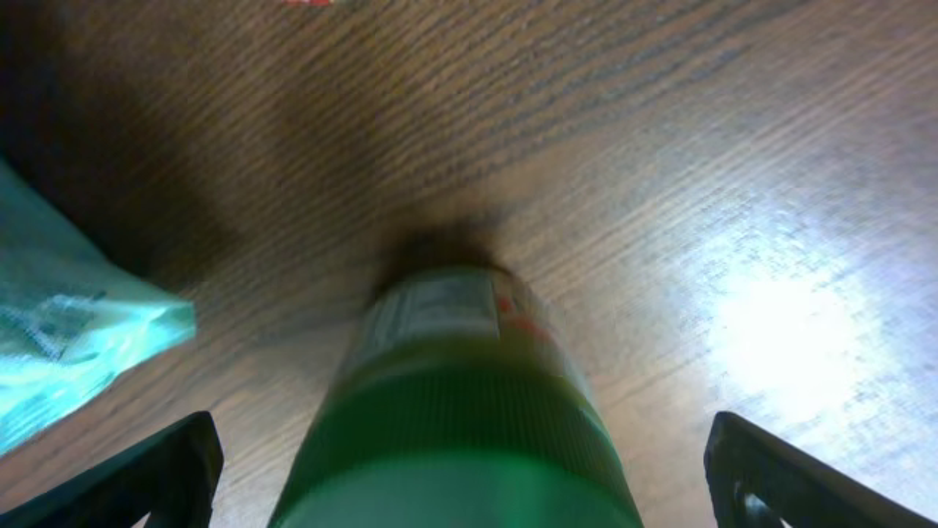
Q1. Which way to the teal packet from the tool tip, left or right?
A) right
B) left
A1. B) left

Q2. Depth of the green bottle from the viewer?
A) 6.6 centimeters
B) 9.7 centimeters
C) 4.5 centimeters
A2. A) 6.6 centimeters

Q3. How far does the teal packet lie from the point of view of this shot?
A) 25.3 centimeters
B) 11.9 centimeters
C) 5.7 centimeters
D) 53.4 centimeters
A3. B) 11.9 centimeters

